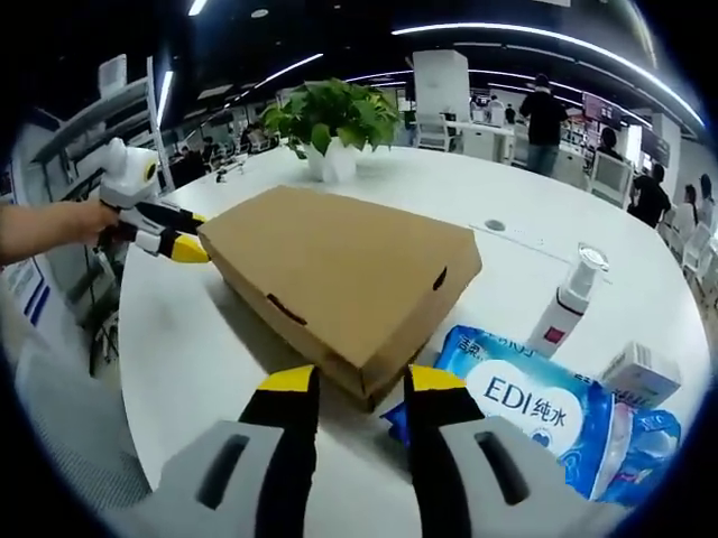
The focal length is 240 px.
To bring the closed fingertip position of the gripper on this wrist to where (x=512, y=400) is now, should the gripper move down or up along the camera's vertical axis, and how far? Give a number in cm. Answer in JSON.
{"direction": "down", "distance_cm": 3.7}

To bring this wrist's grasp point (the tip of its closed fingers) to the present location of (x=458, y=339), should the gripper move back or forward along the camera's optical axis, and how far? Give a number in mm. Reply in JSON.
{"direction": "forward", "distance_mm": 35}

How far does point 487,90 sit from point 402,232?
667.0cm

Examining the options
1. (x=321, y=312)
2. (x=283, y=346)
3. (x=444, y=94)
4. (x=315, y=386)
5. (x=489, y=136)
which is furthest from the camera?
(x=444, y=94)

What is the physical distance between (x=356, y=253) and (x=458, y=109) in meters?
5.647

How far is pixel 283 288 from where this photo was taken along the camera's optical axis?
14.6 cm

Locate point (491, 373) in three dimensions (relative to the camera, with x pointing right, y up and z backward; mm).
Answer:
(94, -78, -136)

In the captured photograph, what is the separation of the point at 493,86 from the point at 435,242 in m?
6.746

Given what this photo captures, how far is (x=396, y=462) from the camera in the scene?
12.4 centimetres

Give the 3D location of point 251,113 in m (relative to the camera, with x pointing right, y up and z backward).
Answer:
(-3.039, 4.262, -5.152)

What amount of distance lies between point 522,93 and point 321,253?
6.922 m

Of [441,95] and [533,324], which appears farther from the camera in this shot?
[441,95]

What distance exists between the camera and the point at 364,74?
15.531 feet

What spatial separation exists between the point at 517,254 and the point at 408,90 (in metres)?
6.113

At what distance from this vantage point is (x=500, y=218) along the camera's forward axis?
1.283 feet

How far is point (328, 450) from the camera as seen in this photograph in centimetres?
13.6

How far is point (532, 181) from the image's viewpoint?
58.6 cm

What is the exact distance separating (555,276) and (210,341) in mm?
458

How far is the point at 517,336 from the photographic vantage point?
7.61 inches

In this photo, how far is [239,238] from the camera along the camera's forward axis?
21.3 centimetres

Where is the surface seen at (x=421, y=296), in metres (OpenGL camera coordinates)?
(0.034, -0.017, -0.125)

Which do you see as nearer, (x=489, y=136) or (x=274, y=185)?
(x=274, y=185)

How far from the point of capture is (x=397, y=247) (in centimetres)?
16.5

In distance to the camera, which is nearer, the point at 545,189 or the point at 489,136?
the point at 545,189

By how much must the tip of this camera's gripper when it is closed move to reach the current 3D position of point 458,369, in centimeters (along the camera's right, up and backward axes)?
(5.8, -1.9, -1.7)

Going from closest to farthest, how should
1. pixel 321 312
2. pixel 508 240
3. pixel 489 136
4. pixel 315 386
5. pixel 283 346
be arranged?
pixel 315 386
pixel 321 312
pixel 283 346
pixel 508 240
pixel 489 136

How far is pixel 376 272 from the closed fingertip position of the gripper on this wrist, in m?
0.054
